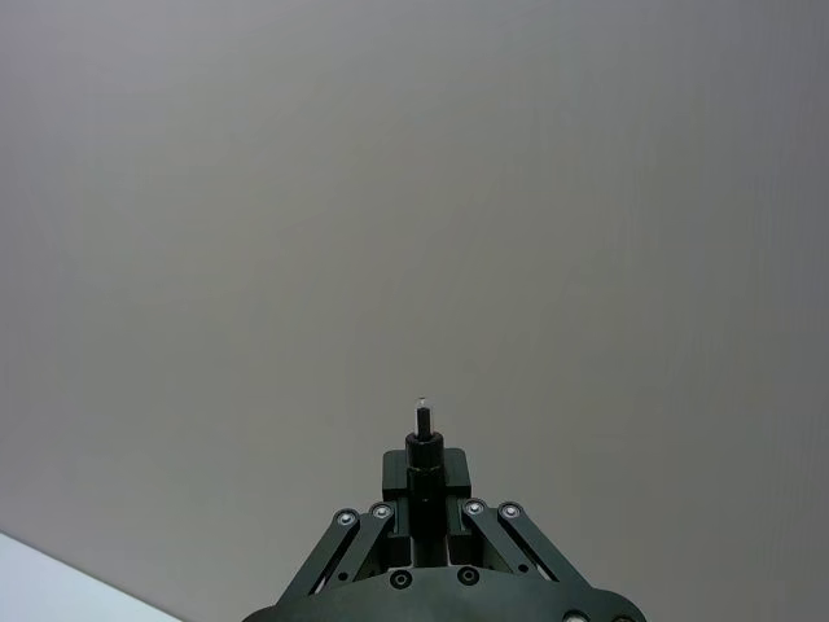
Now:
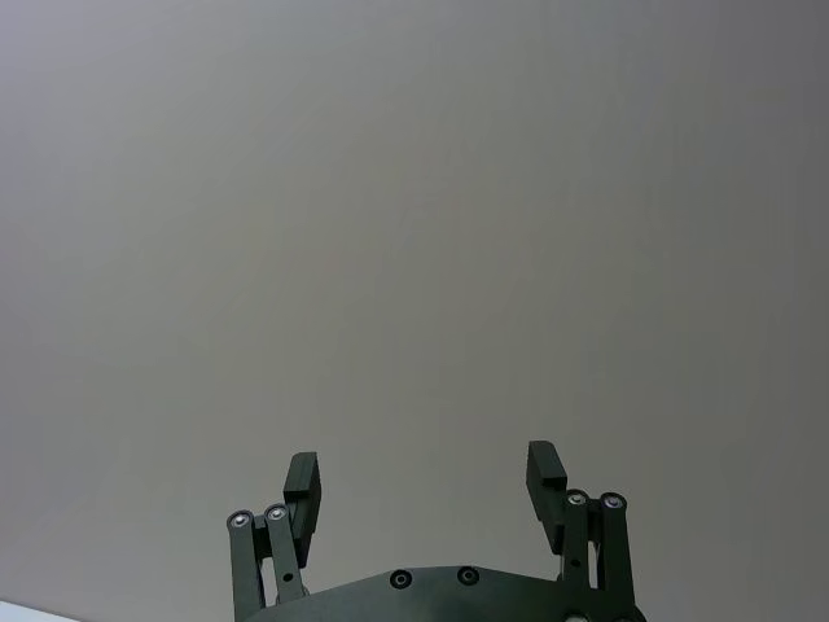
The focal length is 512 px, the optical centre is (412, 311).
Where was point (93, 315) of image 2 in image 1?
[143, 265]
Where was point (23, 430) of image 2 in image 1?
[59, 374]
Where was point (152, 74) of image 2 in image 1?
[240, 18]
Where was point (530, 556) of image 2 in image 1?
hidden
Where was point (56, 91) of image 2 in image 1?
[140, 28]
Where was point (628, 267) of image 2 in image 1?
[751, 286]
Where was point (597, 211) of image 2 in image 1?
[724, 217]
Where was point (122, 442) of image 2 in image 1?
[153, 400]
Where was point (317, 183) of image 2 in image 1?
[401, 151]
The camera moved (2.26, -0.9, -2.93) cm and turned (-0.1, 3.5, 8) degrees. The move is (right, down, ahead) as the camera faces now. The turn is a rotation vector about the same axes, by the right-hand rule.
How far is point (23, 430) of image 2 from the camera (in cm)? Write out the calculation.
Same point in image 1: (59, 374)
Lens distortion: small
With the camera's turn undone = (59, 374) rotated by (0.1, -3.5, -8) degrees = (24, 429)
Disparity in x = 24 − 23 = 1 px, too small to triangulate
Estimated depth ≈ 50.2 cm
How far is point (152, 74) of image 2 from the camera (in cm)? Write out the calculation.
Same point in image 1: (240, 18)
Lens distortion: small
With the camera's turn undone = (240, 18) rotated by (0.1, -3.5, -8) degrees = (164, 39)
Disparity in y = 39 − 74 = -35 px
Pixels from centre = 39 − 311 = -272 px
Depth = (focal length × move down − pixels from centre × move ahead) ÷ disparity = (512 × (-0.9) − (-272) × (-2.93)) ÷ (-35) = (-460.8 − 796.96) ÷ (-35) = -1257.76 ÷ (-35) = 35.9 cm
